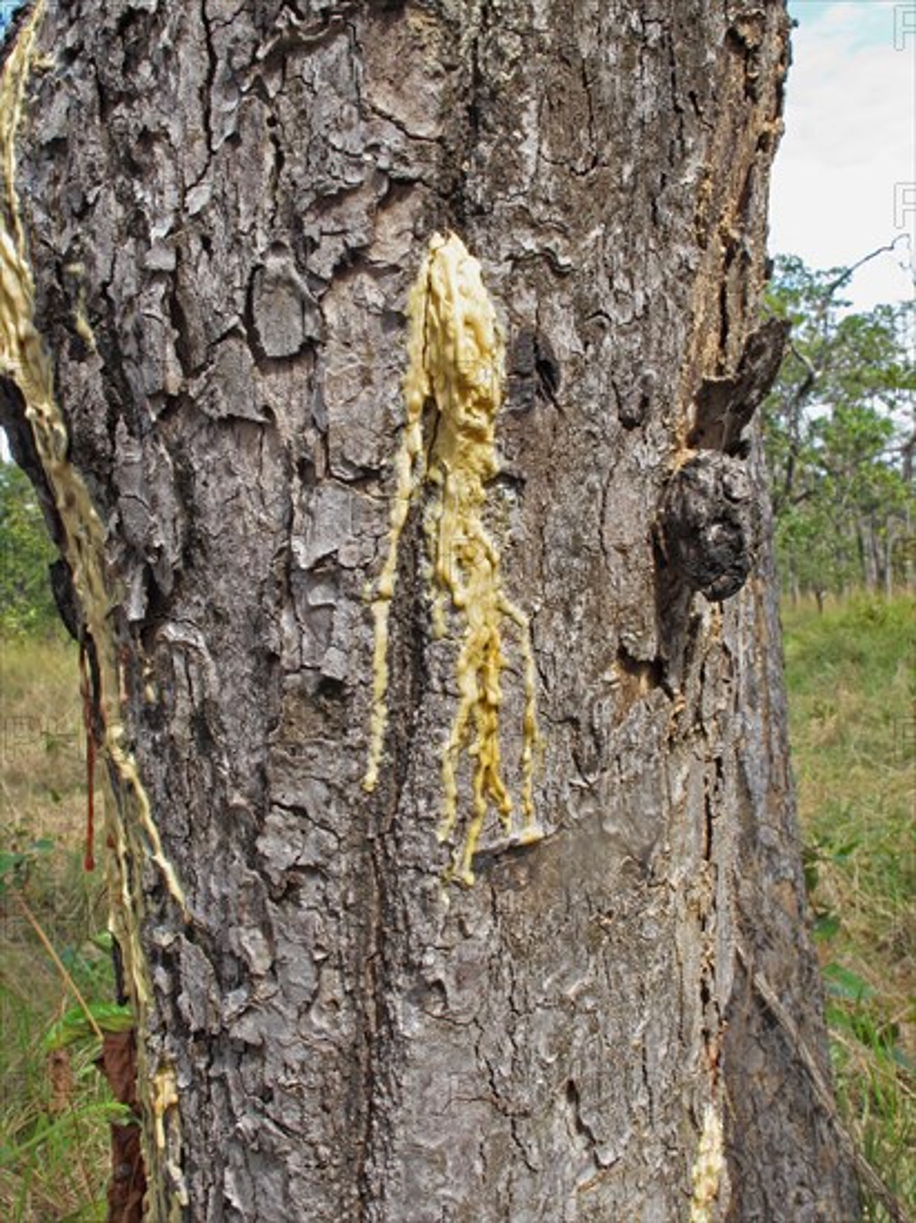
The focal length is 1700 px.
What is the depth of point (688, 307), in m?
0.829
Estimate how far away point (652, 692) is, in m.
0.847
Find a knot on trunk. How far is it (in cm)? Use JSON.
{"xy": [710, 525], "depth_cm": 80.6}
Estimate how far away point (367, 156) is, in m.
0.762
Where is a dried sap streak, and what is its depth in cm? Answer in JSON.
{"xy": [459, 541], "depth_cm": 79.0}
